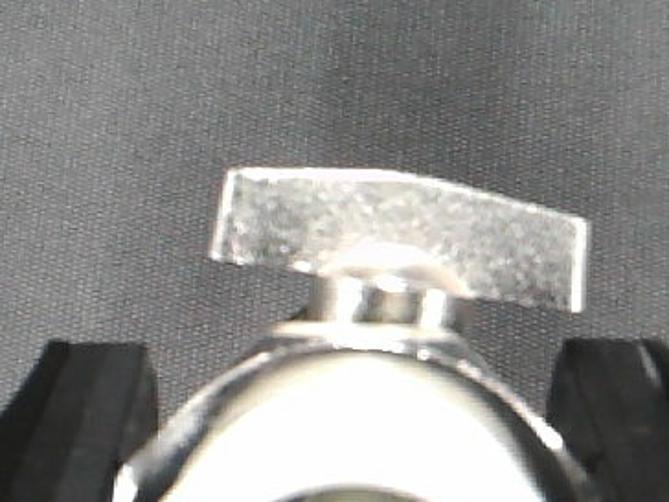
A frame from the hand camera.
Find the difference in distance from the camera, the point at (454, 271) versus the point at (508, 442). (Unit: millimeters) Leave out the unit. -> 28
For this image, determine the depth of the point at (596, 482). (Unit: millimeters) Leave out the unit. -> 94
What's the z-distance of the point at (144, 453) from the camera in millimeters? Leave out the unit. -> 99
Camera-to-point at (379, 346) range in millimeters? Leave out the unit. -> 104
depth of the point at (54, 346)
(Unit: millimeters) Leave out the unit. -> 113
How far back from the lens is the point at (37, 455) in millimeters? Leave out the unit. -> 95
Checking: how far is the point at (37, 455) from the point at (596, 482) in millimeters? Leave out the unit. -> 56
